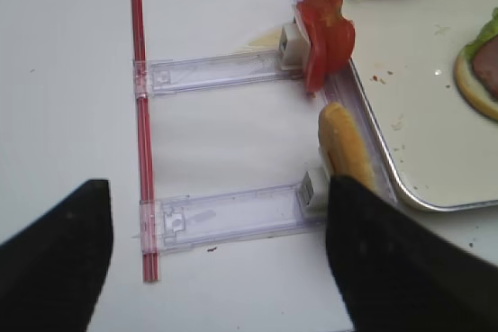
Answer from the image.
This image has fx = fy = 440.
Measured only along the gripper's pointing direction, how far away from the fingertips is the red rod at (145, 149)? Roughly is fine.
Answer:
I'd say 0.21 metres.
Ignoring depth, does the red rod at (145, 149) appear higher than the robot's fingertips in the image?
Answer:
Yes.
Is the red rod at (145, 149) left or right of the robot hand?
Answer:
The answer is left.
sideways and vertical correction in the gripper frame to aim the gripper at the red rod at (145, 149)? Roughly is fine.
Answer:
It's 0.05 metres to the left and 0.09 metres down in the gripper's frame.
